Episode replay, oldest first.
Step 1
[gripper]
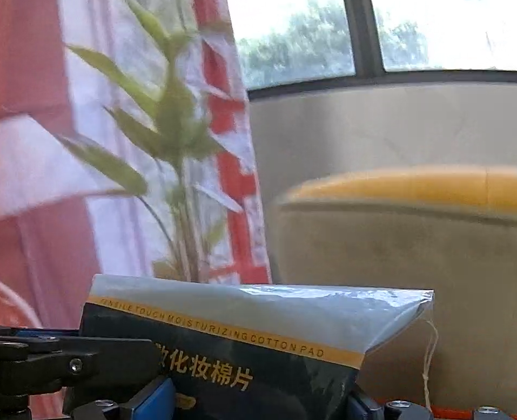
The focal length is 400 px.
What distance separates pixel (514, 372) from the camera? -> 25.3 centimeters.
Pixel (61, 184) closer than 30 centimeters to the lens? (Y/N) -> N.
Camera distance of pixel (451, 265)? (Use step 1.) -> 24.3 centimeters.
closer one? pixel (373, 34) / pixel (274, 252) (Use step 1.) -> Pixel (274, 252).
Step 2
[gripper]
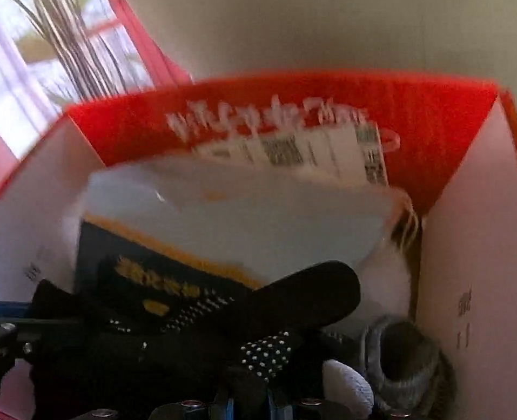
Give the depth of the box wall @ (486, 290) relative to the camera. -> 14.9 centimeters.
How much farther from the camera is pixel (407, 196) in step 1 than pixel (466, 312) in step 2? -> 8.8 centimeters.
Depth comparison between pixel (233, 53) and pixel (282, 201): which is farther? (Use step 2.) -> Pixel (233, 53).
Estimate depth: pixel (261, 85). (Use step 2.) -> 23.7 centimeters.
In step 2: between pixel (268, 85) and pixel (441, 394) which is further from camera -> Pixel (268, 85).
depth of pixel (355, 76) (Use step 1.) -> 157.1 centimeters.
